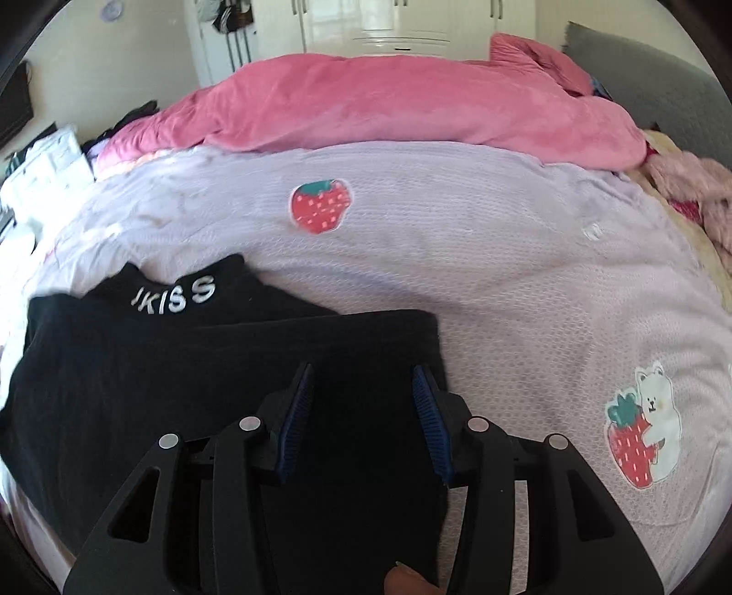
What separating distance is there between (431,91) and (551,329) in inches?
11.13

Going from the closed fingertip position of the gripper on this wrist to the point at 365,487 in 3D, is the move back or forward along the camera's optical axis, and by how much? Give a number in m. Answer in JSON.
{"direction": "back", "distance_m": 0.028}

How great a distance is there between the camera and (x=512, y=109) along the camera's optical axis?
251 millimetres

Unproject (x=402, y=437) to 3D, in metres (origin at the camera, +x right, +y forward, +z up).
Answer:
(0.017, 0.113, -0.060)

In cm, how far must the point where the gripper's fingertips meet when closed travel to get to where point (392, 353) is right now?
1.9

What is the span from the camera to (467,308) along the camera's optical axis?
0.539ft

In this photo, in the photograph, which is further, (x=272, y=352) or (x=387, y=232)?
(x=387, y=232)

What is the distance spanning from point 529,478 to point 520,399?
0.074 metres

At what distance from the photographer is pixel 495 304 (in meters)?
0.163

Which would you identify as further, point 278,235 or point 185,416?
point 278,235

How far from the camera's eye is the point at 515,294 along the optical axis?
0.541 feet

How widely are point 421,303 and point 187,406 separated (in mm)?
152

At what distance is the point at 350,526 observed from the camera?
90 millimetres

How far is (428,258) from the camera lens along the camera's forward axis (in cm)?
19.2

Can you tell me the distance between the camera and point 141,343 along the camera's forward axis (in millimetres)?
155

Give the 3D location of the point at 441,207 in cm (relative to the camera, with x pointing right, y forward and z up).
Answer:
(6.6, 22.3, 7.9)

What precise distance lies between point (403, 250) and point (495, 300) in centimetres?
7.4

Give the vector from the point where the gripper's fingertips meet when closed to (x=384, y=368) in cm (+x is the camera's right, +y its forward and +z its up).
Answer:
(0.9, 0.3, 0.4)

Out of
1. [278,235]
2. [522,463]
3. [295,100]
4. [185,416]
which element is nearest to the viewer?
[522,463]

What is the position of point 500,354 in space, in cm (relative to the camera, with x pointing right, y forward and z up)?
(7.8, 14.6, -3.1)

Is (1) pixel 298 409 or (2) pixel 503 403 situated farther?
(2) pixel 503 403

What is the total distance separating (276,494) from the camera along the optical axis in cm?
10.0

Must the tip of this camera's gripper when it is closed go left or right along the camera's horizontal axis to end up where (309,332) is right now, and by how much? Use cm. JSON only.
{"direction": "left", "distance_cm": 3.0}

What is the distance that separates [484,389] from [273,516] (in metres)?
0.122

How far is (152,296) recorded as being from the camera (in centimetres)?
18.5

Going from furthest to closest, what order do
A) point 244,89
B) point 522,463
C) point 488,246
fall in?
point 244,89
point 488,246
point 522,463

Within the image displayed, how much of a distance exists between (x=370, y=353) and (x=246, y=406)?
69 millimetres
